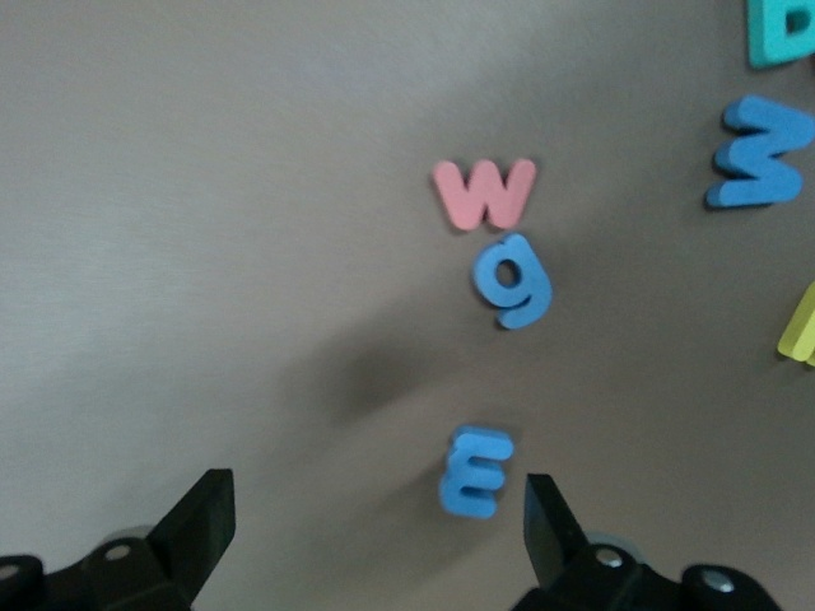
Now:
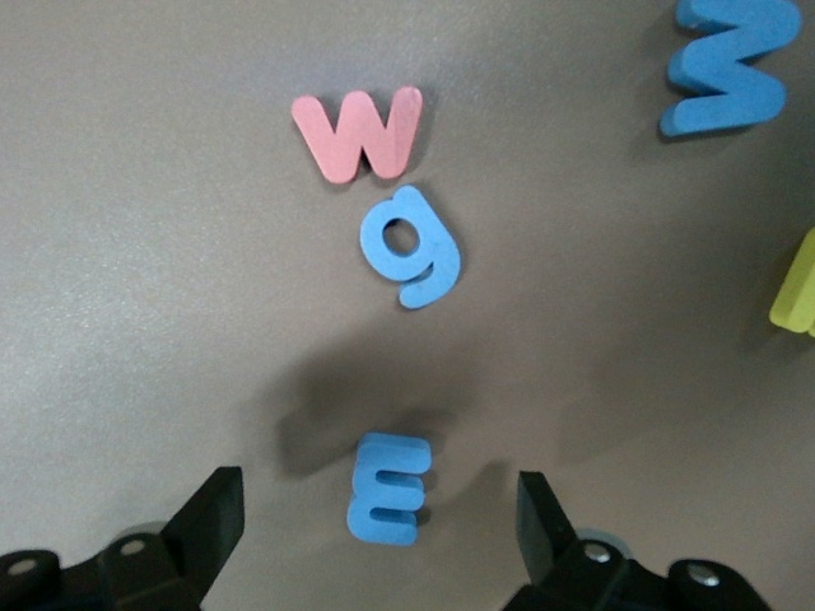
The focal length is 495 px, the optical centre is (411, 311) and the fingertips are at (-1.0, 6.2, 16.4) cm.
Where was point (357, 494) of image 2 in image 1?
[451, 475]
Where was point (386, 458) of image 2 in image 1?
[477, 447]
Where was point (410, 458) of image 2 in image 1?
[496, 448]
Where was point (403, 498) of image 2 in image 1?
[487, 479]
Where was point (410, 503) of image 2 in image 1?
[493, 484]
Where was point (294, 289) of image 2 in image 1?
[413, 307]
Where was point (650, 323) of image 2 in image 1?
[687, 349]
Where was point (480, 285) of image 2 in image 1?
[563, 314]
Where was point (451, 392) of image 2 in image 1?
[531, 396]
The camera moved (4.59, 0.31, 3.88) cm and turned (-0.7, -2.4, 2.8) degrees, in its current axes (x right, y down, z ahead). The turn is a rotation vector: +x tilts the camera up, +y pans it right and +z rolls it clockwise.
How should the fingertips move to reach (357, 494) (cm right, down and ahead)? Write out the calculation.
Same point in image 1: (451, 475)
Lens distortion: small
Corrected for the turn = (451, 475) rotated by (0.7, 2.4, -2.8) degrees = (480, 466)
Disparity in x = 480 - 357 = 123 px
Pixels from centre = 480 - 411 = 69 px
Depth = (focal length · move right - pixels from centre · move ahead) / disparity = (495 · 4.59 - 69 · 3.88) / 123 = (2272.05 - 267.72) / 123 = 2004.33 / 123 = 16.3 cm
Right of the camera = (x - centre x) · depth / focal length = (357 - 411) · 16.3 / 495 = -1.8 cm
Down from the camera = (y - centre y) · depth / focal length = (494 - 311) · 16.3 / 495 = 6.0 cm
Offset = (right, down, depth) - fingertips = (-1.8, 6.0, 16.3) - (-1.0, 6.2, 16.4) = (-0.8, -0.2, -0.1) cm
Would the fingertips close on that exact spot? yes
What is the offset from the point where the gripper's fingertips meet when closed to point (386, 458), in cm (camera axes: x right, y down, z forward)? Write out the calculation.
Same point in image 1: (477, 447)
Lens distortion: small
Corrected for the turn = (477, 447) rotated by (0.7, 2.4, -2.8) degrees = (504, 438)
Disparity in x = 504 - 386 = 118 px
Pixels from centre = 504 - 411 = 93 px
Depth = (focal length · move right - pixels from centre · move ahead) / disparity = (495 · 4.59 - 93 · 3.88) / 118 = (2272.05 - 360.84) / 118 = 1911.21 / 118 = 16.2 cm
Right of the camera = (x - centre x) · depth / focal length = (386 - 411) · 16.2 / 495 = -0.8 cm
Down from the camera = (y - centre y) · depth / focal length = (458 - 311) · 16.2 / 495 = 4.8 cm
Offset = (right, down, depth) - fingertips = (-0.8, 4.8, 16.2) - (-1.0, 6.2, 16.4) = (0.2, -1.4, -0.2) cm
Would the fingertips close on that exact spot? maybe
